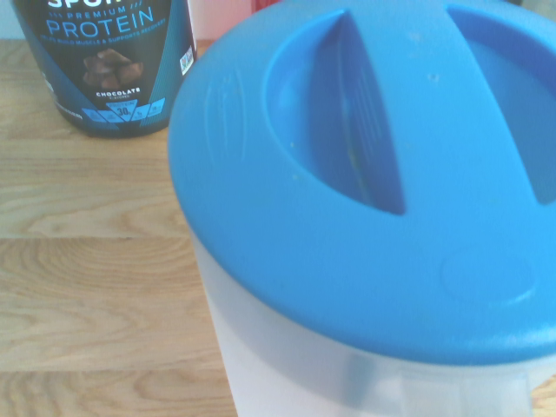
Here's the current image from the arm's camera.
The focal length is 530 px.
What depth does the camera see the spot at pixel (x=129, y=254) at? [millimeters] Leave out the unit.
385

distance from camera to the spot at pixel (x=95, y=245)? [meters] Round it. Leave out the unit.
0.39

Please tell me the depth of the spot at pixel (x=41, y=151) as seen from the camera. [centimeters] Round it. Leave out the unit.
44

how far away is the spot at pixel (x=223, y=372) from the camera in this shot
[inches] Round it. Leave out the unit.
13

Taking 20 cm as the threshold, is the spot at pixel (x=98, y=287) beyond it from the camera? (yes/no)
Yes

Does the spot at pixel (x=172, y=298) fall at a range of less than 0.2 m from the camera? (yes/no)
No

